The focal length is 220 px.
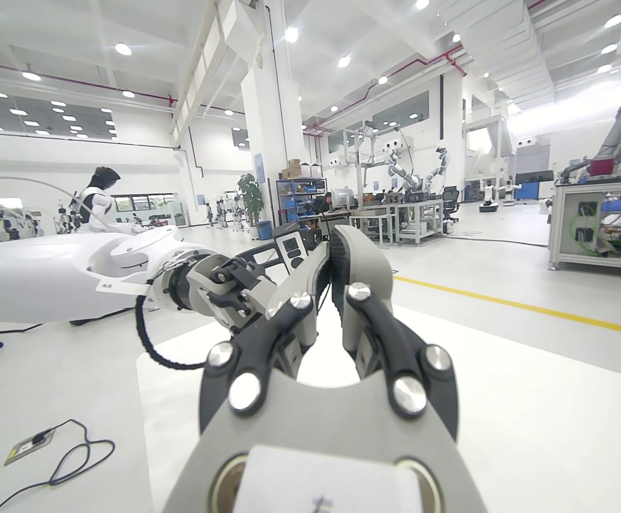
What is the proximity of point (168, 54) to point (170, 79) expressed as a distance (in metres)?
0.924

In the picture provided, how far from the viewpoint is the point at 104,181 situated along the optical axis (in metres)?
2.162

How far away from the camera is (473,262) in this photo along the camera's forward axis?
286.0cm

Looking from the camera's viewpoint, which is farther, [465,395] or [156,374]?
[156,374]

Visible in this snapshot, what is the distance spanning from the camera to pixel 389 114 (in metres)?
7.023

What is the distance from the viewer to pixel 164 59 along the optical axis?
16.578ft

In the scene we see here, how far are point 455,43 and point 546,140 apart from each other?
3.524 metres

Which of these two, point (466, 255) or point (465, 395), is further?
point (466, 255)

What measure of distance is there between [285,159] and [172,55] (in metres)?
3.788

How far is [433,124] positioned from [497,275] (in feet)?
17.945

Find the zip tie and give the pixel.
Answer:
[325, 299]

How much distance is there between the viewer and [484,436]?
0.298 m

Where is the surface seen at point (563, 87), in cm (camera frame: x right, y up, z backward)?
(595.0, 388.2, -547.7)

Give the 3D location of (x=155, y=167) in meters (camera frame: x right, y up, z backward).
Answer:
(-5.484, 2.268, -6.807)

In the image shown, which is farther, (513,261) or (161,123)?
(161,123)

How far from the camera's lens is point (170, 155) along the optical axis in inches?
274.09

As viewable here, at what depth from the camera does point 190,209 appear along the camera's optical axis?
701.6 centimetres

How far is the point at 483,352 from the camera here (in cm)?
44.9
